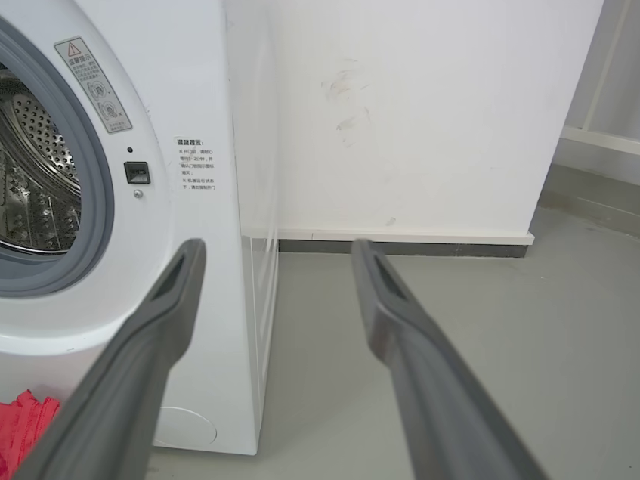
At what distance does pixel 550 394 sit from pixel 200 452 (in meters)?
0.63

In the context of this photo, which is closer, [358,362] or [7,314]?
[7,314]

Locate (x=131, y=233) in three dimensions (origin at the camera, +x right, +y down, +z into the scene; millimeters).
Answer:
(-200, -7, 373)

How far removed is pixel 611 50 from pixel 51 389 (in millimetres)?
1608

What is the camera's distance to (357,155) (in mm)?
931

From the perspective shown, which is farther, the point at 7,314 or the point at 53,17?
the point at 7,314

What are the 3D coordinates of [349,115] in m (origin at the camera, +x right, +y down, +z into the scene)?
(0.067, -0.292, 0.878)

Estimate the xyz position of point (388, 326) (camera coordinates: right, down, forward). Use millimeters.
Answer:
(16, 20, 91)

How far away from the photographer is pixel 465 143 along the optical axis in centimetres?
91.2

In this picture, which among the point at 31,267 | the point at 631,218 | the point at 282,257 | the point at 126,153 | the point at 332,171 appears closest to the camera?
the point at 126,153

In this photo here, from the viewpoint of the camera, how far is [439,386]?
0.248 feet

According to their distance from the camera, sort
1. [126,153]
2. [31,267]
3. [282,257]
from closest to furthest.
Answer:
1. [126,153]
2. [31,267]
3. [282,257]

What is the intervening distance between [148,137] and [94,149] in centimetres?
5.7

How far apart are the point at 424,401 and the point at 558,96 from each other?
97.5cm

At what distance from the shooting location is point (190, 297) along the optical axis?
8.9 cm

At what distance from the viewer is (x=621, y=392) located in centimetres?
74.6

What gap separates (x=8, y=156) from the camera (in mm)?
654

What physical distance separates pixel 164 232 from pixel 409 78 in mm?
678

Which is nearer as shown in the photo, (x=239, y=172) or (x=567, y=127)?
(x=239, y=172)

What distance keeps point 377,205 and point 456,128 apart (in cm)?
26.0

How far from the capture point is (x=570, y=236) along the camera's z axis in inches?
48.02

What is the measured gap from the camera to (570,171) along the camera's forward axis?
4.999ft

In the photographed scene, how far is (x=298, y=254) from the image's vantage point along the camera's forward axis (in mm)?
1083
